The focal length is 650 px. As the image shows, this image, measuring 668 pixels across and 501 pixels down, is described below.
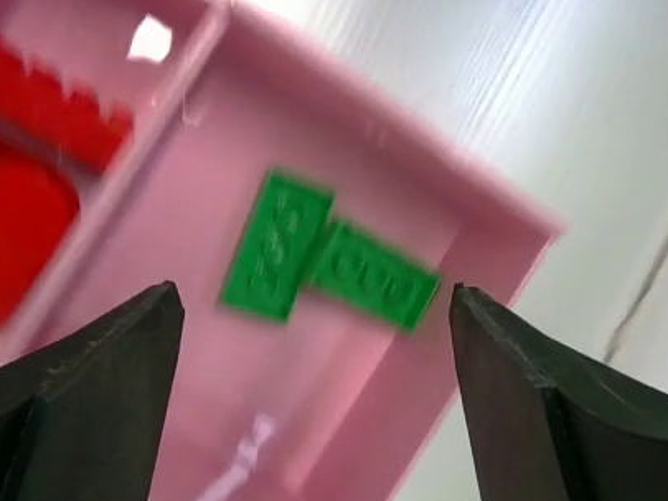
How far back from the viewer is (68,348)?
106 mm

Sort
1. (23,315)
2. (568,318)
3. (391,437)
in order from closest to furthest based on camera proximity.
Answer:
(23,315) → (391,437) → (568,318)

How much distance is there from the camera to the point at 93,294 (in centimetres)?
27.8

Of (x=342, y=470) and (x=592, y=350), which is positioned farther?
(x=592, y=350)

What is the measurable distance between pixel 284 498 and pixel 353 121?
175mm

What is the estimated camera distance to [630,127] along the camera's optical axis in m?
0.328

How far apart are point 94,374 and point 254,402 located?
0.687 ft

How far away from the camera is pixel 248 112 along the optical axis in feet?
0.914

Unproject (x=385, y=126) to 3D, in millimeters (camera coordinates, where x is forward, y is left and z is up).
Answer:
(234, -19, 46)

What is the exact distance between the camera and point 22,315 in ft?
0.689

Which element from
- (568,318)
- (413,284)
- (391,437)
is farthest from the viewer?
(568,318)

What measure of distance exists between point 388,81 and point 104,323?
0.682 feet

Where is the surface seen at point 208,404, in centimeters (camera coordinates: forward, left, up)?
(29.9, 5.7, -7.0)

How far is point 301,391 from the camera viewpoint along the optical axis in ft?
1.013

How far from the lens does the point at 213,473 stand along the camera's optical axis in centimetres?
28.3

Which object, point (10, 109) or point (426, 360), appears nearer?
point (10, 109)

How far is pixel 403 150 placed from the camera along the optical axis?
0.255 meters

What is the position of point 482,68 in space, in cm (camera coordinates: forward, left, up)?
(30.4, -7.1, 8.7)

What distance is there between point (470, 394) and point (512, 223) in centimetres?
14.3

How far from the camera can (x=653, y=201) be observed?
0.338 meters

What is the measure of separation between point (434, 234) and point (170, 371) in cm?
18.8

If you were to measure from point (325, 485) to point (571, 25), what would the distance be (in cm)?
24.8

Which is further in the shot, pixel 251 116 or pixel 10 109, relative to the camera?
pixel 251 116
